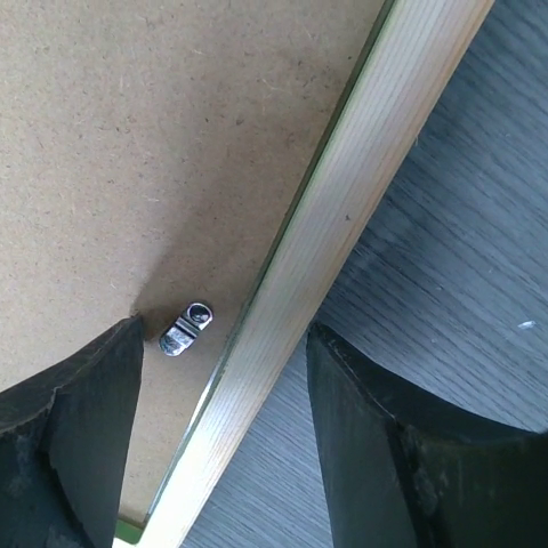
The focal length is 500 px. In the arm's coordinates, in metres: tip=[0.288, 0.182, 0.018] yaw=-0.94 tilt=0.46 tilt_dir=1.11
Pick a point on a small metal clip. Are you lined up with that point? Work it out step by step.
Small metal clip: pixel (179, 336)
Spot straight below the gripper: (221, 330)
Offset right in the picture ≈ -0.012 m
Offset up in the picture ≈ -0.003 m
Picture right, in the arm's axes = (cos(yaw), sin(yaw)) = (cos(-0.94), sin(-0.94)) = (0.590, -0.808)
Picture up, in the arm's axes = (-sin(yaw), cos(yaw)) = (0.808, 0.590)
Move = offset right × picture right + offset up × picture up = -0.012 × (0.590, -0.808) + (-0.003) × (0.808, 0.590) = (-0.010, 0.008) m
Target = tip + move = (0.288, 0.182) + (-0.010, 0.008) = (0.278, 0.190) m
Length of the move = √((-0.010)² + 0.008²) = 0.013 m
Lined up (within 0.02 m)? 0.013 < 0.02, so yes
